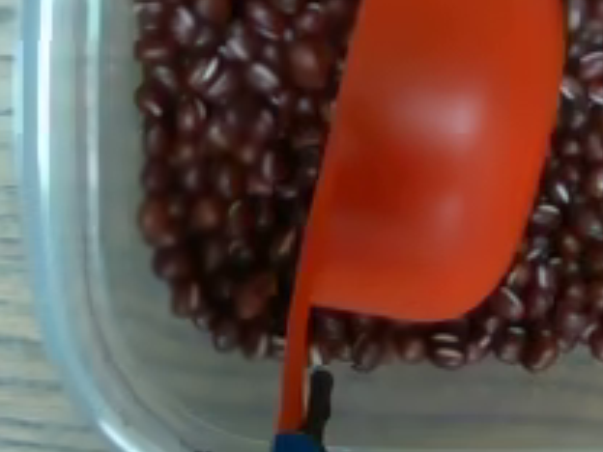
1. how far away is the spot at pixel (56, 123) from the camera in this shot
Report lengths in m. Number only.
0.128
2. Distance from camera: which is greater, the spot at pixel (233, 128) or the spot at pixel (450, 450)?
spot at pixel (450, 450)
3. I'm trying to tell which is farther from the camera, the spot at pixel (224, 381) or the spot at pixel (233, 256).
spot at pixel (224, 381)
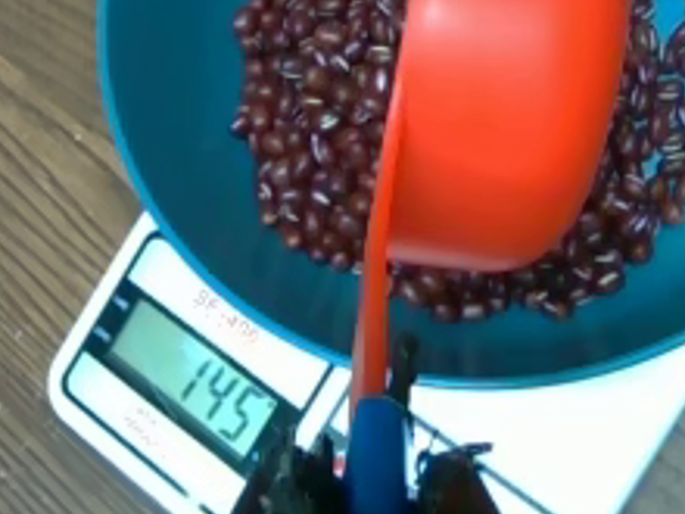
4. how far away is the spot at pixel (484, 154) from the camera in this shot
Report lengths in m. Number only.
0.137
5. Distance from camera: which is greater, the spot at pixel (521, 113) or the spot at pixel (303, 116)?
spot at pixel (303, 116)
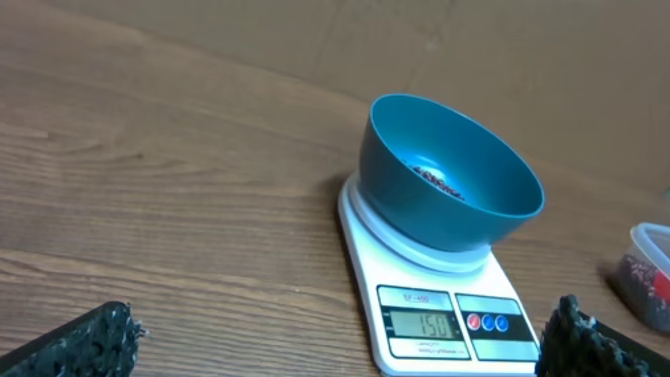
6. how far away is the spot at pixel (256, 45) from the camera in this shot
Report lengths in m. Number only.
0.581
7. Distance from camera: which is greater, the spot at pixel (170, 246) or the spot at pixel (638, 199)?
spot at pixel (638, 199)
